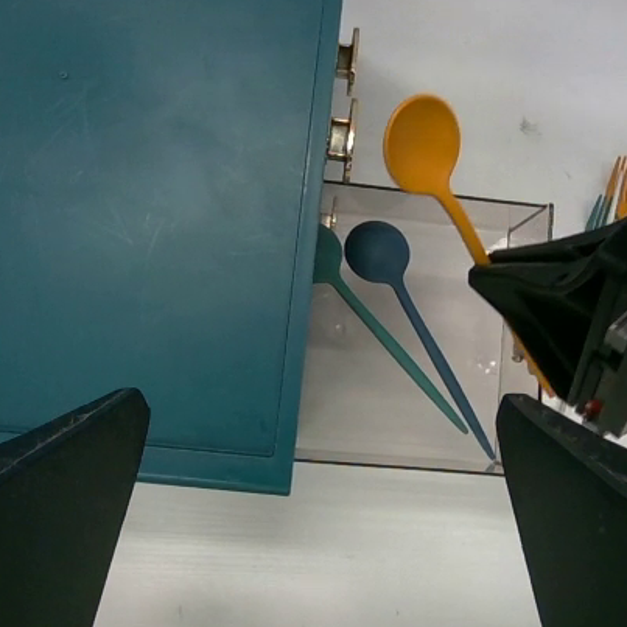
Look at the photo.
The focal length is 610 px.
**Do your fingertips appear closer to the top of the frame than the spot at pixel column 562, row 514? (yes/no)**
yes

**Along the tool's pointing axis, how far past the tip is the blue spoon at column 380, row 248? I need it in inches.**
around 8.1 inches

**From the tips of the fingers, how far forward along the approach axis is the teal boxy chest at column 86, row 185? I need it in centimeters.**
around 12.4 centimeters

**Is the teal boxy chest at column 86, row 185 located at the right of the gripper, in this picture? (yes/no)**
no

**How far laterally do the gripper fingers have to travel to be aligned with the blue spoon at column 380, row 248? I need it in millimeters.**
27 millimeters to the right

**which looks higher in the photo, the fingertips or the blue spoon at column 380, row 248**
the blue spoon at column 380, row 248

